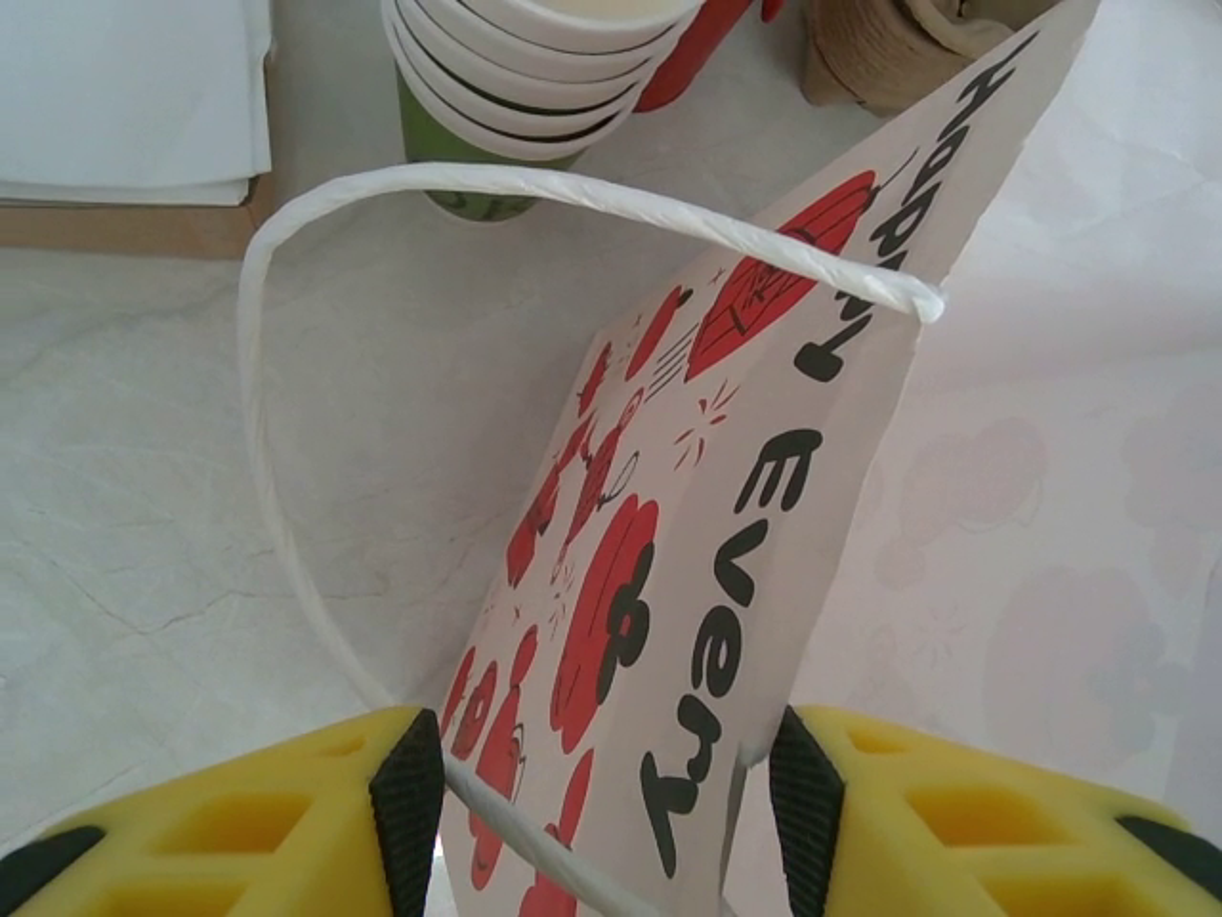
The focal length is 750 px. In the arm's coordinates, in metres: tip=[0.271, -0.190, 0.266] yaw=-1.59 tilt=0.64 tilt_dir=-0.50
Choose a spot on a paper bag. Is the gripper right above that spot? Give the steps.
Paper bag: at (673, 587)
Where the gripper would land: (417, 601)
Error right in the picture ~ 0.023 m
Error up in the picture ~ 0.017 m
Picture right, in the arm's axes = (cos(yaw), sin(yaw)) = (cos(-1.59), sin(-1.59)) = (-0.019, -1.000)
Picture up, in the arm's axes = (-sin(yaw), cos(yaw)) = (1.000, -0.019)
Move = error right * picture right + error up * picture up = 0.023 * (-0.019, -1.000) + 0.017 * (1.000, -0.019) = (0.017, -0.023) m
Goal = tip + move = (0.271, -0.190) + (0.017, -0.023) = (0.288, -0.213) m
Length of the move = sqrt(0.017**2 + (-0.023)**2) = 0.029 m
Lined up (within 0.02 m)? 0.029 >= 0.02, so no
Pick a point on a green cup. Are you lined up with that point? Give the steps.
Green cup: at (430, 142)
Where the gripper would land: (417, 601)
Error right in the picture ~ -0.005 m
Error up in the picture ~ 0.169 m
Picture right, in the arm's axes = (cos(yaw), sin(yaw)) = (cos(-1.59), sin(-1.59)) = (-0.019, -1.000)
Picture up, in the arm's axes = (-sin(yaw), cos(yaw)) = (1.000, -0.019)
Move = error right * picture right + error up * picture up = -0.005 * (-0.019, -1.000) + 0.169 * (1.000, -0.019) = (0.169, 0.002) m
Goal = tip + move = (0.271, -0.190) + (0.169, 0.002) = (0.440, -0.188) m
Length of the move = sqrt(0.169**2 + 0.002**2) = 0.169 m
Lined up (within 0.02 m)? 0.169 >= 0.02, so no
